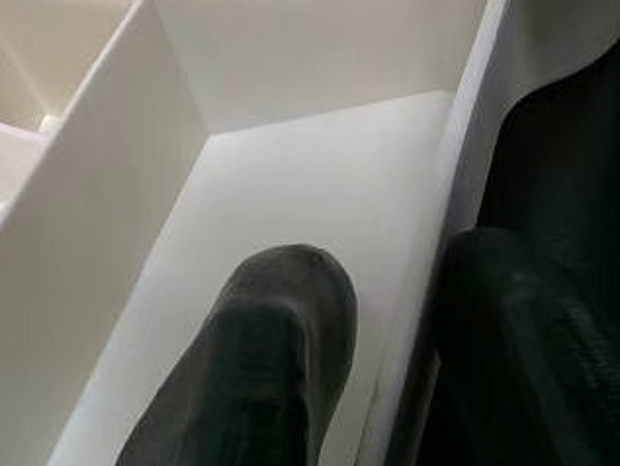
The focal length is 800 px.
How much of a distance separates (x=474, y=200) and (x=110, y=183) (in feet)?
0.192

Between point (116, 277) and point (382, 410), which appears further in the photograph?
point (116, 277)

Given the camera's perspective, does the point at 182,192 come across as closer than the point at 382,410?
No

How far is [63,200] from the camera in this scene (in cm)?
11.8

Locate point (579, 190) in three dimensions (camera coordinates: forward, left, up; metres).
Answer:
(0.115, -0.040, 0.006)

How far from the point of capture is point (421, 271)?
0.089 m

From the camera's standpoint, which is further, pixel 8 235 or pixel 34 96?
pixel 34 96

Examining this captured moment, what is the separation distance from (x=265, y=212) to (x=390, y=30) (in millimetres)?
39

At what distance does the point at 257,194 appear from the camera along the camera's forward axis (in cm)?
14.4

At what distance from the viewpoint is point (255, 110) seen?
150 millimetres

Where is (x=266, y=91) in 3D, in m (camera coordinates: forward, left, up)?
(0.147, 0.008, 0.026)

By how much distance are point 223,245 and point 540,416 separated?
8.0cm

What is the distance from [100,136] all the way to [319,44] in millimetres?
42

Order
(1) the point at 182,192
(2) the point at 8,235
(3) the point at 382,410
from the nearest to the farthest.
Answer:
(3) the point at 382,410, (2) the point at 8,235, (1) the point at 182,192

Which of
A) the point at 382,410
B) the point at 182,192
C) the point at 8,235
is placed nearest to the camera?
the point at 382,410

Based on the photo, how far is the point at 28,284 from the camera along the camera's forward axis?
0.112 m

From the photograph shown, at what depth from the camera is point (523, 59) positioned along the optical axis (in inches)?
4.84

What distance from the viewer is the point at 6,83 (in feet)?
0.481

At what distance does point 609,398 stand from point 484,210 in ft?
0.177

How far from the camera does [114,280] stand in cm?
13.3

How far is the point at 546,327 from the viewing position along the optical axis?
7.2 cm

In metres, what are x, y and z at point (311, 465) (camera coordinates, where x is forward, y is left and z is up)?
(0.066, 0.000, -0.019)
